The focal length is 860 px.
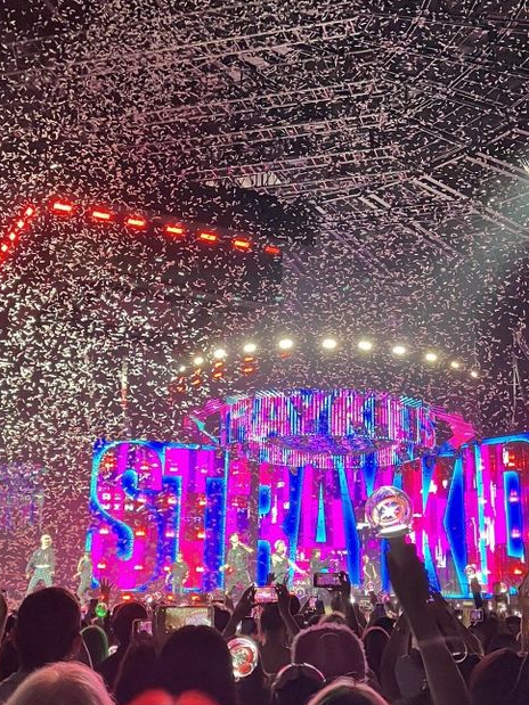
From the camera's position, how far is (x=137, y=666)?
4.04 meters

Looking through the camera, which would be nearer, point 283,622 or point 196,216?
point 283,622

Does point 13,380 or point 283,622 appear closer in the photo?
point 283,622

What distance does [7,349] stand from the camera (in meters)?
24.4

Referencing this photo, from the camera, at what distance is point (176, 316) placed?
73.5 feet

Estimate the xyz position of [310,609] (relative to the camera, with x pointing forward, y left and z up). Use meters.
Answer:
(11.30, -0.60, -3.34)

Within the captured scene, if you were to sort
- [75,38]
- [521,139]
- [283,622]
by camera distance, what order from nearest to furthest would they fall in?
[283,622] → [75,38] → [521,139]

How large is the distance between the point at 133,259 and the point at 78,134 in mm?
3026

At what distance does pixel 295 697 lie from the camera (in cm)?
420

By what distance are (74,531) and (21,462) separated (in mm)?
2837

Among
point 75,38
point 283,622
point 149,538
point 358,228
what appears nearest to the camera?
point 283,622

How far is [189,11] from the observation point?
1075 cm

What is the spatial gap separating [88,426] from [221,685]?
26.1 m

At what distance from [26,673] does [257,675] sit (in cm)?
218

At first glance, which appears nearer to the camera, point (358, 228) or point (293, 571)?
point (358, 228)

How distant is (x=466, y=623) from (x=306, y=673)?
9.04 metres

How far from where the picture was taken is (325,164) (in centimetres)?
1484

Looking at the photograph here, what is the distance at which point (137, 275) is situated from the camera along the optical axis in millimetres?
16529

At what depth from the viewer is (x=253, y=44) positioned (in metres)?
11.3

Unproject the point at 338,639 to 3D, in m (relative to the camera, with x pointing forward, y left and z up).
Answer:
(4.68, -0.40, -1.54)

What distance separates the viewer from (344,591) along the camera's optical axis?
7.40m

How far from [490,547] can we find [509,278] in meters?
9.02

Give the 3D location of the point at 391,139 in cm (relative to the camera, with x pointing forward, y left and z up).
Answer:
(1373, -205, 344)
